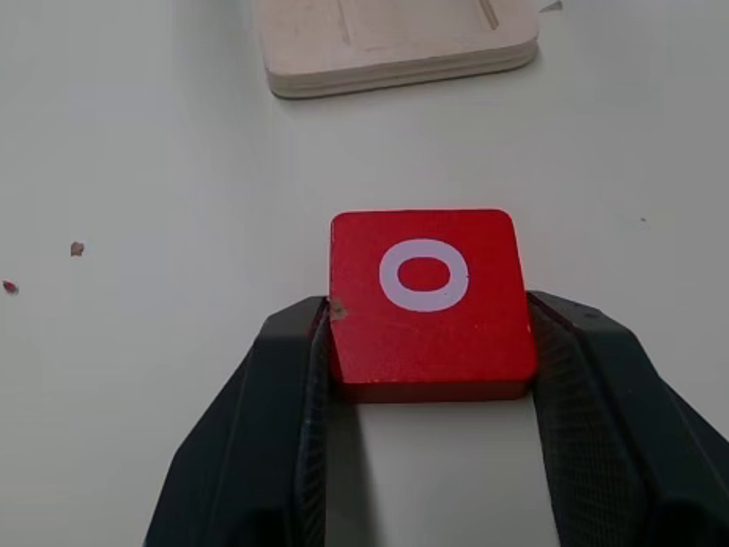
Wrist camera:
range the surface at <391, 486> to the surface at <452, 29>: 102 millimetres
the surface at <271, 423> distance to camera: 67 millimetres
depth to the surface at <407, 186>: 124 millimetres
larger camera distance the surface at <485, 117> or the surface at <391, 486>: the surface at <485, 117>
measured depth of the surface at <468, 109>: 135 millimetres
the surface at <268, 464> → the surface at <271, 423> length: 5 millimetres
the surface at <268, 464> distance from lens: 63 millimetres
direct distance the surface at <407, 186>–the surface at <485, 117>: 26 millimetres
